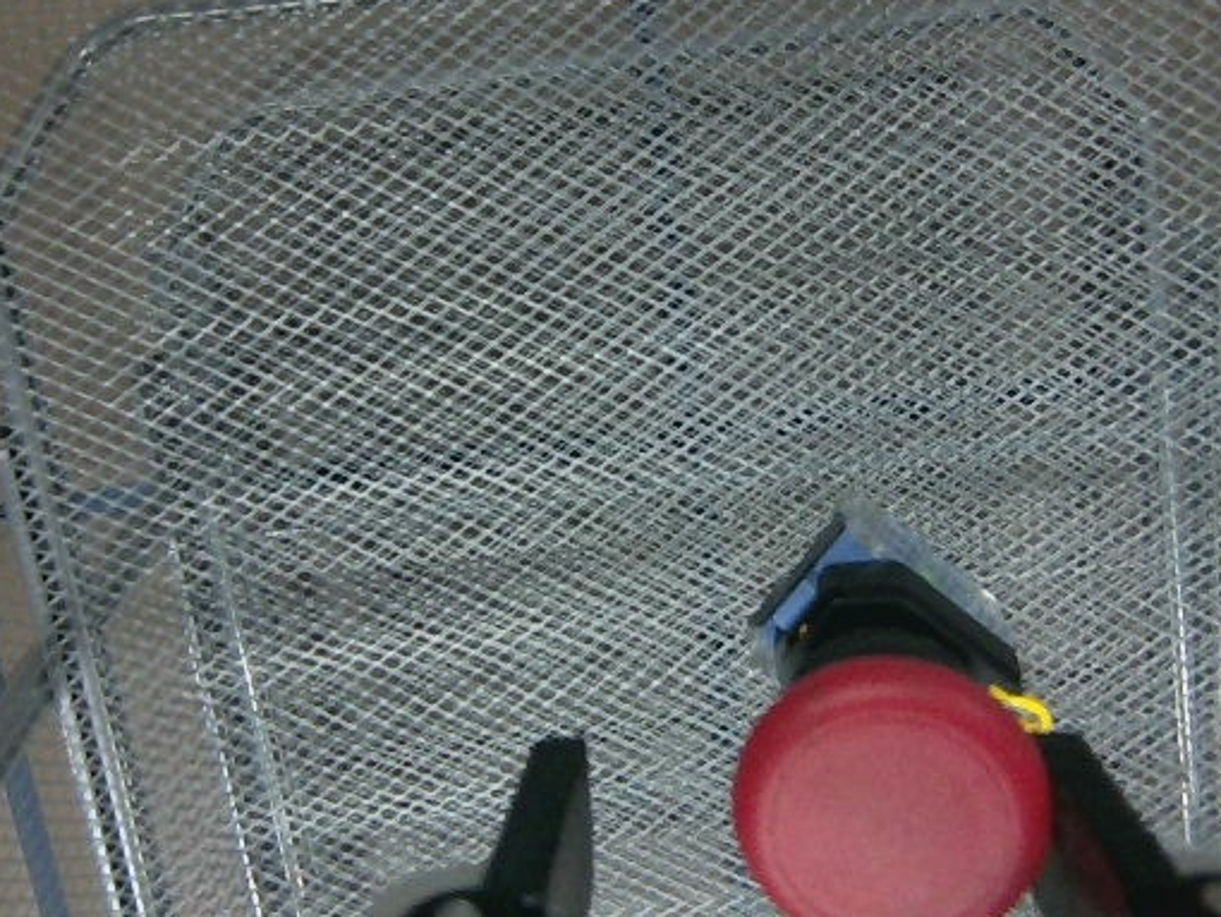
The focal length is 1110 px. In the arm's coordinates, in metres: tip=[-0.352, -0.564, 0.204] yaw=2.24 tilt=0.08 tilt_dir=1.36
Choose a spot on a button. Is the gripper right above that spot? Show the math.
Button: at (896, 820)
Where the gripper would land: (806, 798)
Offset right in the picture ≈ 0.008 m
Offset up in the picture ≈ 0.010 m
Picture right, in the arm's axes = (cos(yaw), sin(yaw)) = (cos(2.24), sin(2.24)) = (-0.620, 0.784)
Picture up, in the arm's axes = (-sin(yaw), cos(yaw)) = (-0.784, -0.620)
Move = offset right · picture right + offset up · picture up = 0.008 · (-0.620, 0.784) + 0.010 · (-0.784, -0.620) = (-0.013, 0.000) m
New position = tip + move = (-0.352, -0.564) + (-0.013, 0.000) = (-0.365, -0.564) m
Distance to move = √((-0.013)² + 0.000²) = 0.013 m
Lined up (within 0.02 m)? 0.013 < 0.02, so yes
